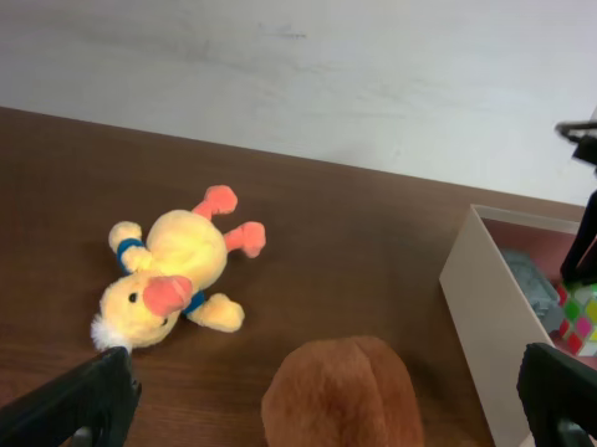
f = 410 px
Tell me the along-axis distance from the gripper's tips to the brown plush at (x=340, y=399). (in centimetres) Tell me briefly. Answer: Still 6.2 cm.
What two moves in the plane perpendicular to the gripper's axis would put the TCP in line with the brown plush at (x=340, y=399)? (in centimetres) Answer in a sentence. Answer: Move 0.4 cm to the right and 8.4 cm down.
